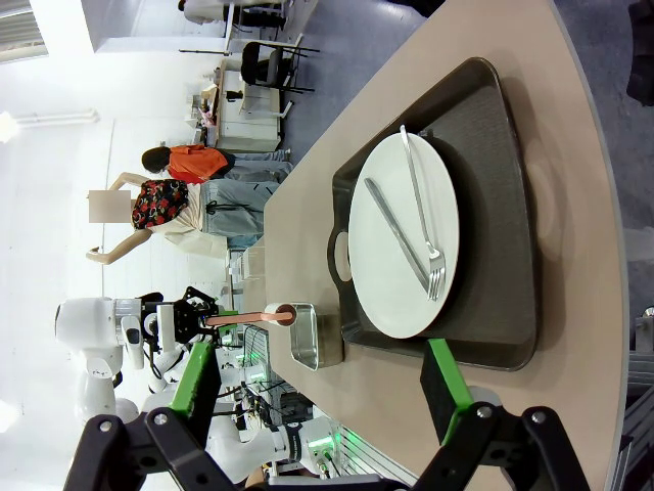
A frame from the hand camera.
closer to camera: point (334, 98) or point (472, 18)?
[A] point (472, 18) [B] point (334, 98)
[A] point (472, 18)
what depth is point (202, 62) at
[A] 242 centimeters [B] 415 centimeters [C] 141 centimeters [D] 714 centimeters
[B] 415 centimeters
Where along the depth axis is point (113, 70), counting from the camera?
[A] 379 centimeters [B] 777 centimeters
[A] 379 centimeters
Which is farther away in this picture, point (182, 57) or point (464, 457)?
[A] point (182, 57) [B] point (464, 457)
[A] point (182, 57)
From the camera, how far is point (565, 101)?
[A] 8 centimeters [B] 24 centimeters [C] 14 centimeters [D] 43 centimeters
[B] 24 centimeters
